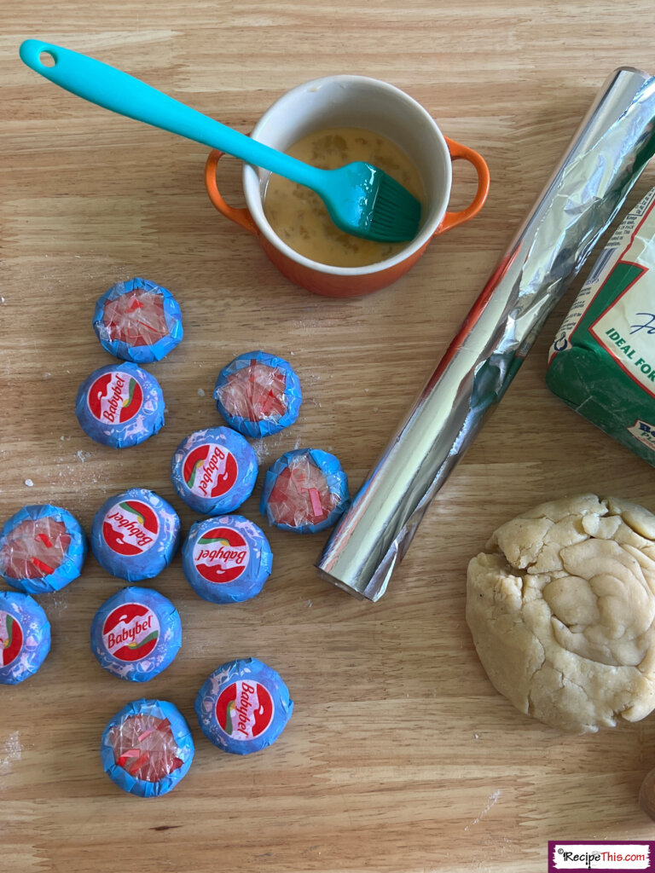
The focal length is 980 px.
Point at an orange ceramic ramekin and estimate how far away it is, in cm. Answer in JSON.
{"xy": [378, 119], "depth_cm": 46.5}
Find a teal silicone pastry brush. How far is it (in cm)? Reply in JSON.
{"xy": [142, 102], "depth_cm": 41.0}
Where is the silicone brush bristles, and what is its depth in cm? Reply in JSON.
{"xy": [394, 212], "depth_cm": 45.8}
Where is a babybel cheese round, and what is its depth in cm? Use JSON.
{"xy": [147, 748], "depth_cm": 45.8}
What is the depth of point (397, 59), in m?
0.500
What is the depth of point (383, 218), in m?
0.456
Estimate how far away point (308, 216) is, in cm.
46.5
